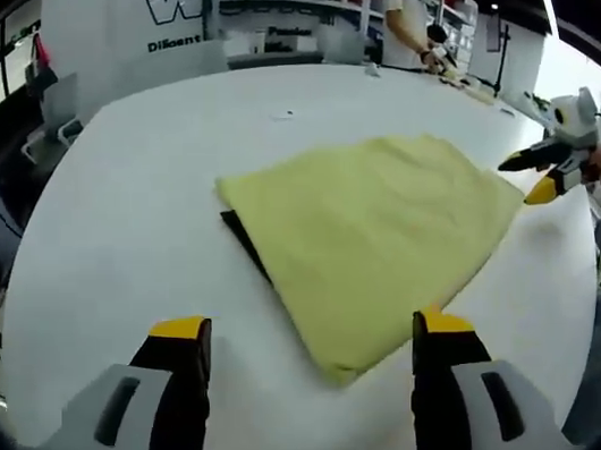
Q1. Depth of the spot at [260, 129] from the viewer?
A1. 34.3 cm

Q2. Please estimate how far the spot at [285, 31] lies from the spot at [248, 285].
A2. 288.2 cm

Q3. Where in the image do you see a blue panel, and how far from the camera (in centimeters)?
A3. Not in this picture

